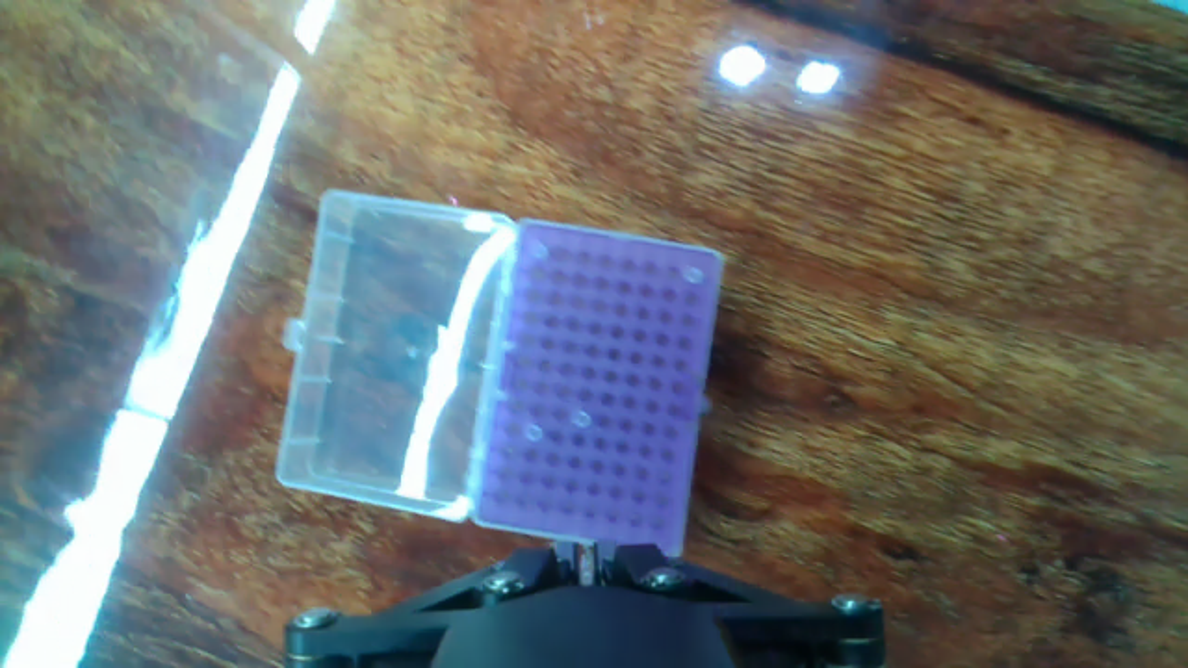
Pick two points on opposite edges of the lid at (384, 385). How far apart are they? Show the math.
True span ~ 13.4 cm
Opposite edges: (362, 500), (421, 205)
Span in the image = sqrt((421 - 362)**2 + (500 - 205)**2) = 301 px
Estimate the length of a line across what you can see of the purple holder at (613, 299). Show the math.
True span ~ 8.0 cm
Opposite edges: (503, 372), (703, 403)
Span in the image = sqrt((703 - 503)**2 + (403 - 372)**2) = 202 px
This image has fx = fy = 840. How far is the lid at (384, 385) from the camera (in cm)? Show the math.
Distance = focal length * true span / span in the image = 840 * 13.4 / 301 = 37.4 cm
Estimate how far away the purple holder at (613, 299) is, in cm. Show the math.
Distance = focal length * true span / span in the image = 840 * 8.0 / 202 = 33.3 cm
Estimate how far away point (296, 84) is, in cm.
38.6
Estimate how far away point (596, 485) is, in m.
0.329
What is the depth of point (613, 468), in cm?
32.9
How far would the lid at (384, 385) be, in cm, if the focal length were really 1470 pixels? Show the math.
Distance = focal length * true span / span in the image = 1470 * 13.4 / 301 = 65.4 cm
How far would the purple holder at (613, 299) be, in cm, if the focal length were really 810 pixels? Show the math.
Distance = focal length * true span / span in the image = 810 * 8.0 / 202 = 32.1 cm
